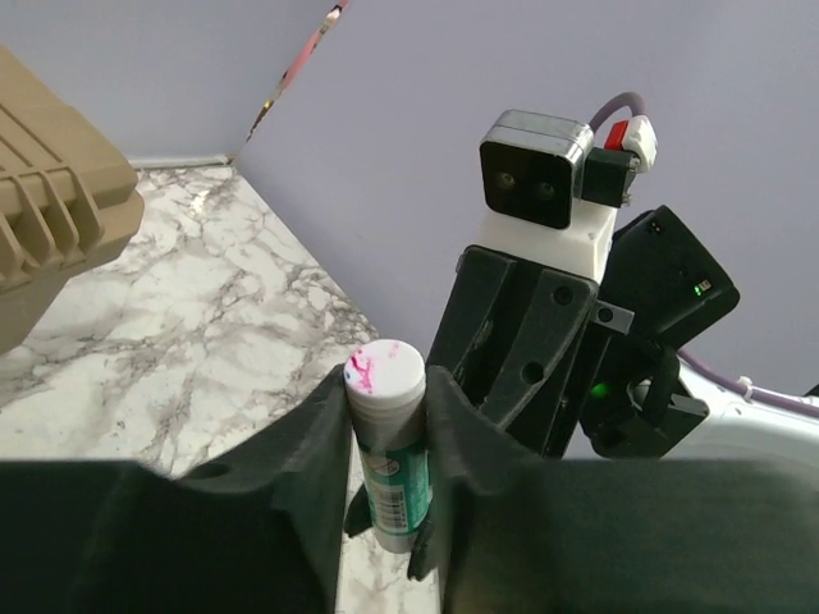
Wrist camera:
> Looking at this frame, how far are the fingertips from the glue stick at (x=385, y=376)?
A. 0.014 meters
B. 0.059 meters
C. 0.029 meters
D. 0.007 meters
C
